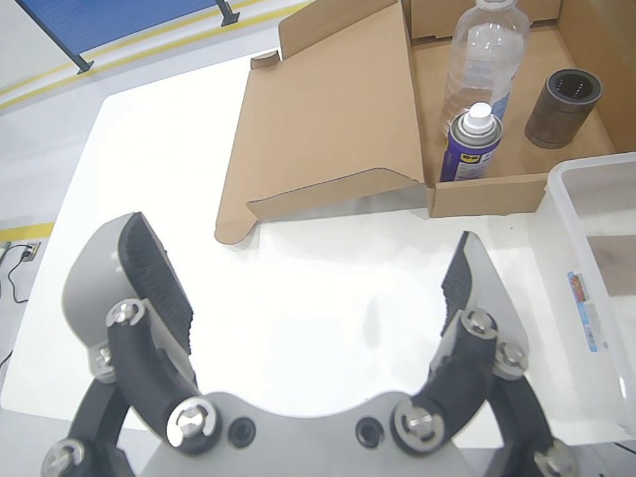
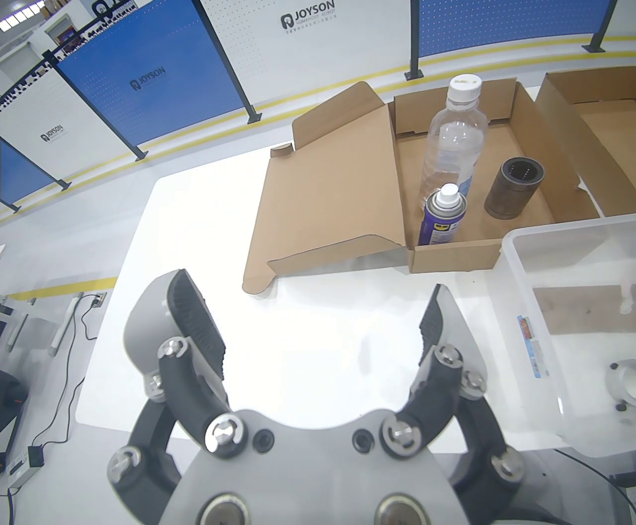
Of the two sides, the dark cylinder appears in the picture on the right.
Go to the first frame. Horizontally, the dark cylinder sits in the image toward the right.
